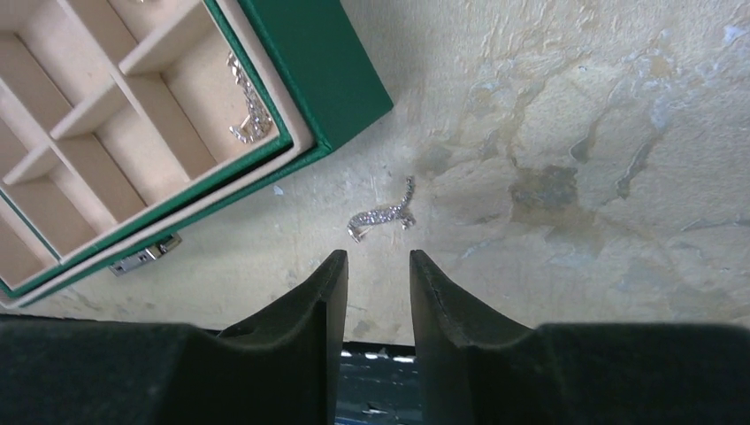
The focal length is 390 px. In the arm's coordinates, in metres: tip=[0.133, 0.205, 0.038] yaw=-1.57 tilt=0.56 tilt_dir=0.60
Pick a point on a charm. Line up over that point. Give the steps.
Charm: at (378, 216)
Going straight down, the gripper lands at: (402, 223)
Offset right in the image ≈ -0.011 m
Offset up in the image ≈ 0.002 m
Image right, in the arm's axes = (cos(yaw), sin(yaw)) = (cos(-1.57), sin(-1.57)) = (0.001, -1.000)
Image up, in the arm's axes = (-sin(yaw), cos(yaw)) = (1.000, 0.001)
Move = offset right * image right + offset up * image up = -0.011 * (0.001, -1.000) + 0.002 * (1.000, 0.001) = (0.002, 0.011) m
Goal = tip + move = (0.133, 0.205) + (0.002, 0.011) = (0.135, 0.216) m
Distance to move = sqrt(0.002^2 + 0.011^2) = 0.011 m
Lined up before moving (within 0.02 m)? 0.011 < 0.02, so yes
